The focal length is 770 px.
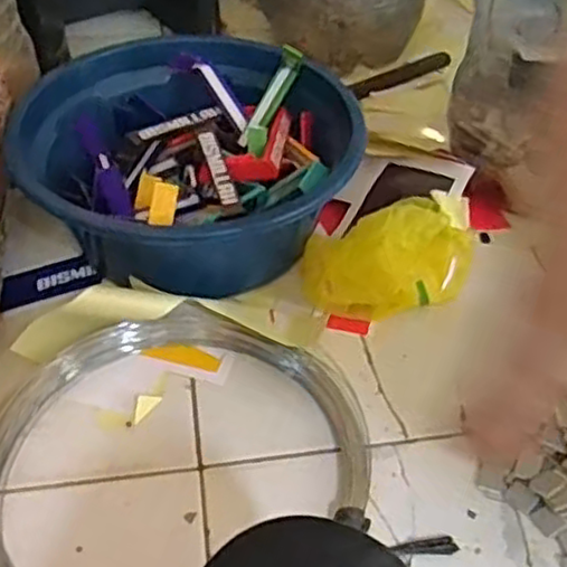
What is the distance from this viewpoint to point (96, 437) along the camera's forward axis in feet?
2.240

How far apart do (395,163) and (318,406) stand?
1.117ft

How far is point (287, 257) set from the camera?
0.816m

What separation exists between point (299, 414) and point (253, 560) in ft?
1.223

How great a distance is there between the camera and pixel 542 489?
0.643 metres

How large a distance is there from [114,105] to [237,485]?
0.468 metres

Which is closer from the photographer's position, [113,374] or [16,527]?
[16,527]

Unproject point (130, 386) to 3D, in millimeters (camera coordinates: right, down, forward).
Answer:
(-143, 96, 719)

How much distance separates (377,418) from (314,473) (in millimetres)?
82

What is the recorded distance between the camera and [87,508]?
64.2 cm

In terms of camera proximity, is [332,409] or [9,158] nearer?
[332,409]

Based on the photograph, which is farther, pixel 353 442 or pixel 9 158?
pixel 9 158

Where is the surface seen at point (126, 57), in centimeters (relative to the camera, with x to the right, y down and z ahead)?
(-17.9, -25.9, 89.7)

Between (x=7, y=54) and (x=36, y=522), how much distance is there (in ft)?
1.737

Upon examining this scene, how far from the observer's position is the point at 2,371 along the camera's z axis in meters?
0.705

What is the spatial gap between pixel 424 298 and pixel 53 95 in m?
0.452

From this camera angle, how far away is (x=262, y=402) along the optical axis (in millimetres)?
710

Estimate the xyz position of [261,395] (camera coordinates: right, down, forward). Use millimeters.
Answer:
(-21, 105, 715)

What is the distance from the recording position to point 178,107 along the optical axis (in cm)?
92.5

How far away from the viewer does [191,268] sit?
31.07 inches

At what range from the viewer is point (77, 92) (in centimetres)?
85.8
